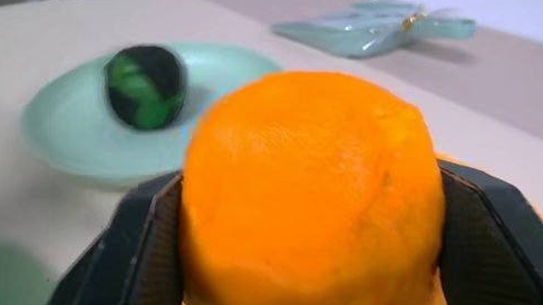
Input: If the wrist rolled 180 degrees so the camera is upside down, would the orange fruit near x=313, y=195 show up to the right or left of the lumpy dark green-black toy?
Output: left
Input: Which sideways nudge to the lumpy dark green-black toy is the risky one with the orange fruit near x=313, y=195 nearby, right or left from the camera's view?
Output: right
Input: Viewing this photo on a small screen that starts at the top and scrolls down, which of the orange fruit near x=313, y=195 or the lumpy dark green-black toy comes into view first?
Output: the lumpy dark green-black toy
Input: To make the lumpy dark green-black toy as far from the camera as the orange fruit near x=313, y=195, which way would the lumpy dark green-black toy need to move, away from the camera or toward the camera?
Output: toward the camera
Input: In a depth visualization where nearer surfaces are drawn brighter, which would appear brighter, the lumpy dark green-black toy or the orange fruit near x=313, y=195?
Output: the orange fruit
